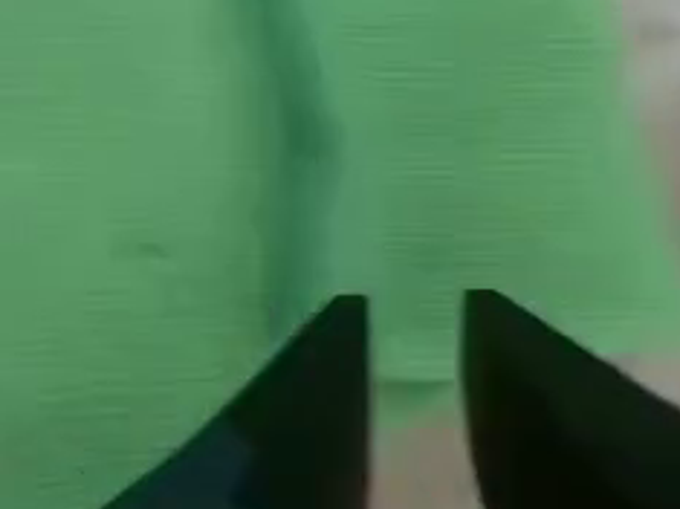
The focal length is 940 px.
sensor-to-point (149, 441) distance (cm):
15
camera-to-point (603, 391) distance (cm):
8
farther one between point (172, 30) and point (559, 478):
point (172, 30)
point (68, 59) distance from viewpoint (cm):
15
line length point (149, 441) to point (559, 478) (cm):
9
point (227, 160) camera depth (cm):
16
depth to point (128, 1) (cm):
16
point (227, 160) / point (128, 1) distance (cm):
3
